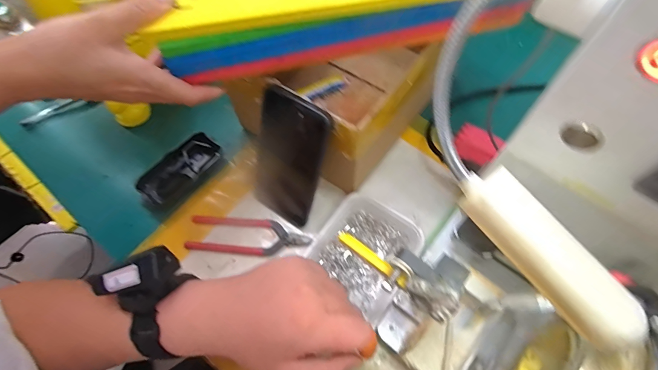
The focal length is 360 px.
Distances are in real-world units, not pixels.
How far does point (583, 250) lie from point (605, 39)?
97 millimetres

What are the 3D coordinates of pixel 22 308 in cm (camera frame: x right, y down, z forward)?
(-27.3, 11.0, 31.6)

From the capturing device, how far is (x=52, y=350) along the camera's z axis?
31.3 centimetres

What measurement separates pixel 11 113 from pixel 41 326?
33.5cm

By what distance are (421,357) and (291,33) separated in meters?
0.319

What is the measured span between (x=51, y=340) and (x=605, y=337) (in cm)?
39.2

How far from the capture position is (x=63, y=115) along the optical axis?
0.520 m

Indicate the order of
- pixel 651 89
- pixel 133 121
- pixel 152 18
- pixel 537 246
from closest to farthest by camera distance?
1. pixel 537 246
2. pixel 651 89
3. pixel 152 18
4. pixel 133 121

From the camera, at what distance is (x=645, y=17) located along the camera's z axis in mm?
145

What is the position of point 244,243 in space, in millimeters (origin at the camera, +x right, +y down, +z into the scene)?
(-101, 70, 425)

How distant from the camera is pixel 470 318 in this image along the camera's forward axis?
0.358 m

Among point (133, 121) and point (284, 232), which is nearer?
point (284, 232)

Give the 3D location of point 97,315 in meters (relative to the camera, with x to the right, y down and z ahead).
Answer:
(-0.201, 0.114, 0.309)

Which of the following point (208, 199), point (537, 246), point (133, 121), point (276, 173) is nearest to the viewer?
point (537, 246)

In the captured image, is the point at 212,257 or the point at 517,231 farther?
the point at 212,257

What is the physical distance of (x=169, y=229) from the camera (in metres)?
0.435

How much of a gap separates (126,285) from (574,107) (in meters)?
0.343

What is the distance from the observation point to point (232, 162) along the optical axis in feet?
1.548

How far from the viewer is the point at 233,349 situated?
0.290 m

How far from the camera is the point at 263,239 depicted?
424mm

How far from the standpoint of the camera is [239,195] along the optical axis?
0.460 metres

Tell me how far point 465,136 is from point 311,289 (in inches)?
11.68

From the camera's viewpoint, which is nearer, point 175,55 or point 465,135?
point 175,55
